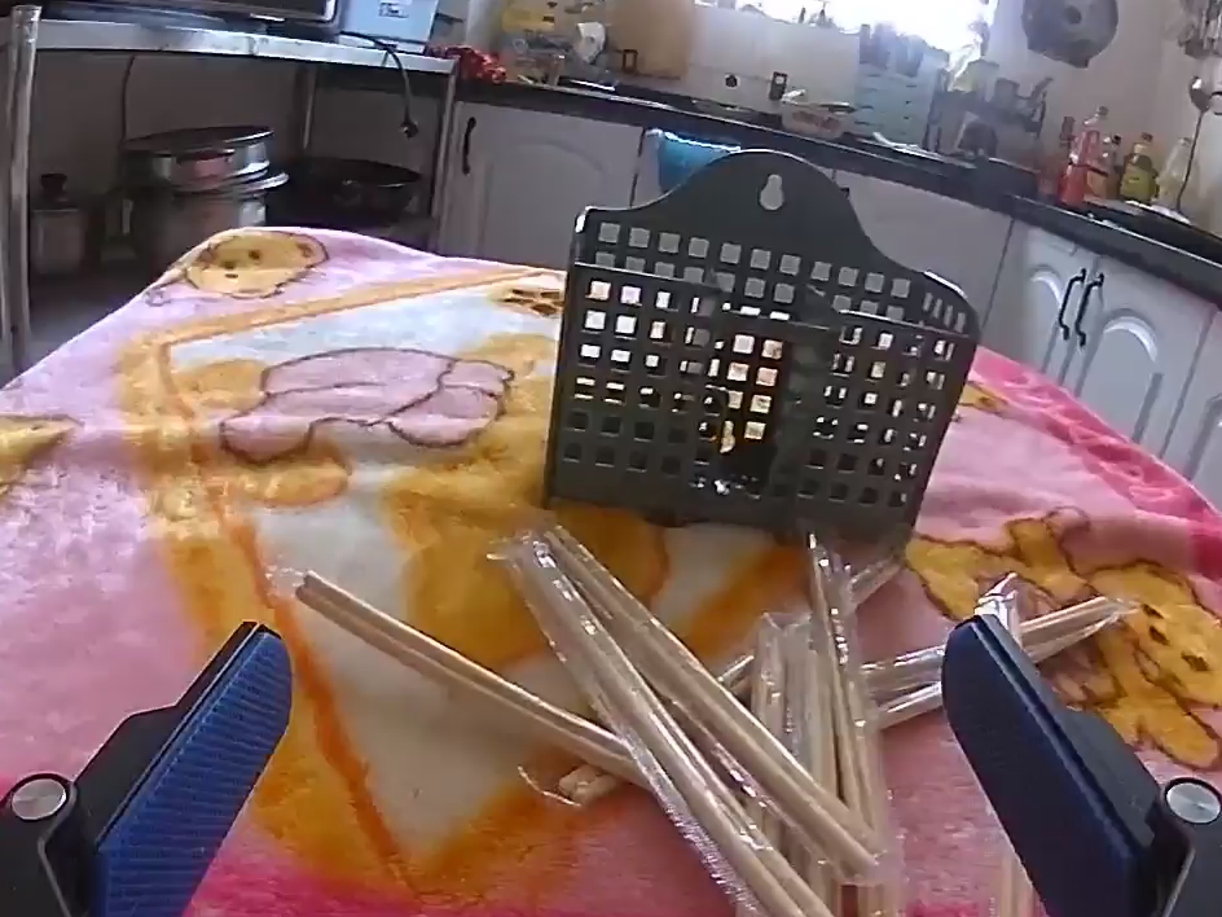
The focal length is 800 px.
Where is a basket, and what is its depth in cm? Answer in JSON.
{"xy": [746, 368], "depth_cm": 33.5}
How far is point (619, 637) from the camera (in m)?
0.263
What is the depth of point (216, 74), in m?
1.336
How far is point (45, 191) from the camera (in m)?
0.896
